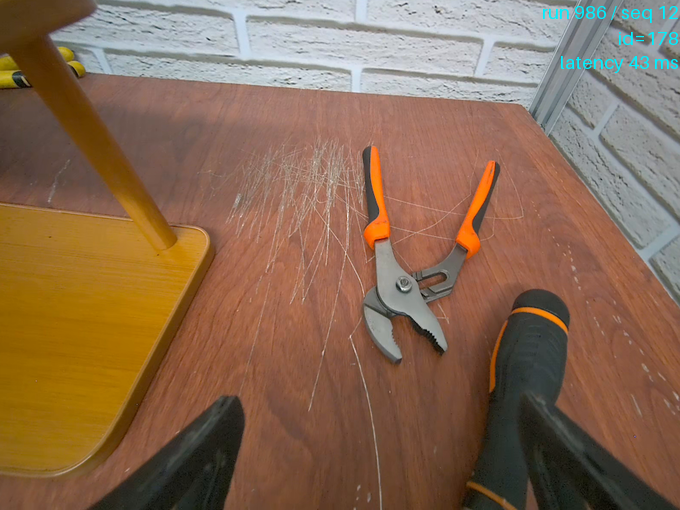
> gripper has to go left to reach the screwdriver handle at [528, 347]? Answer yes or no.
no
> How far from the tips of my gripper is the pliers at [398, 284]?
around 9.5 centimeters
